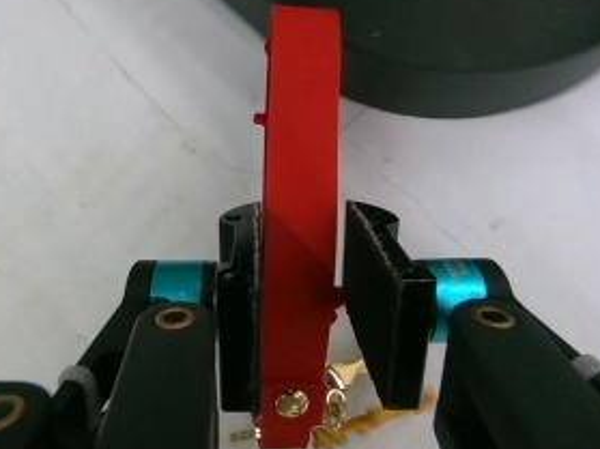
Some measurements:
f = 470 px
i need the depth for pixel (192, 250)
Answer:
14.7 centimetres
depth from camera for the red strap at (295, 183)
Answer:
8.3 centimetres
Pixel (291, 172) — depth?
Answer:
8.3 centimetres
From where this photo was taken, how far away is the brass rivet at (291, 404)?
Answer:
8.4 centimetres
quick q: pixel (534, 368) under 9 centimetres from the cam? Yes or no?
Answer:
yes
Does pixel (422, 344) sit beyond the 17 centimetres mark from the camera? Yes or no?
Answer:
no
